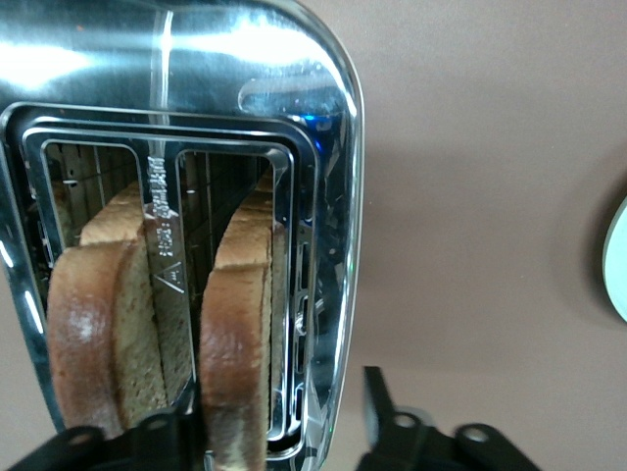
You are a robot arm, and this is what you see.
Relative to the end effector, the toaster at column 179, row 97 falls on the left.
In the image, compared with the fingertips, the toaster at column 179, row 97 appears higher.
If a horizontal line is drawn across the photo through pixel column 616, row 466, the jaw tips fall above it.
